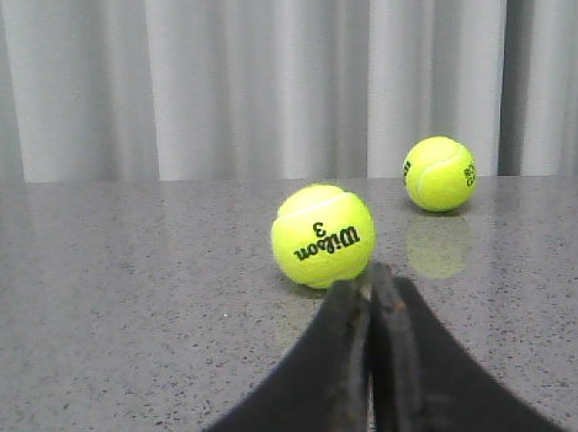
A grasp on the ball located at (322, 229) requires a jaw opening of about seven centimetres.
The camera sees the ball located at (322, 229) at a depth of thirty-seven centimetres.
